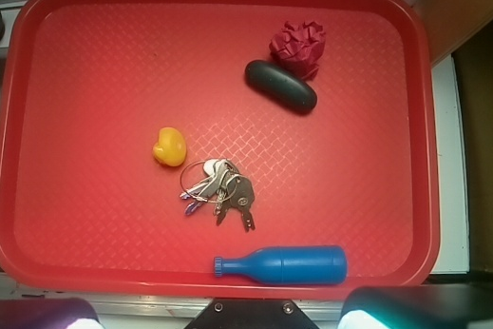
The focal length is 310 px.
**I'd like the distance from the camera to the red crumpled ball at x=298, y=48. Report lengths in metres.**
Close to 0.278 metres.

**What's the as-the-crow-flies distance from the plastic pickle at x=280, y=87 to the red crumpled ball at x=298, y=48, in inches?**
It's about 1.5 inches.

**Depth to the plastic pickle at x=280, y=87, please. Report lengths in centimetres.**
The plastic pickle at x=280, y=87 sits about 28.3 centimetres away.

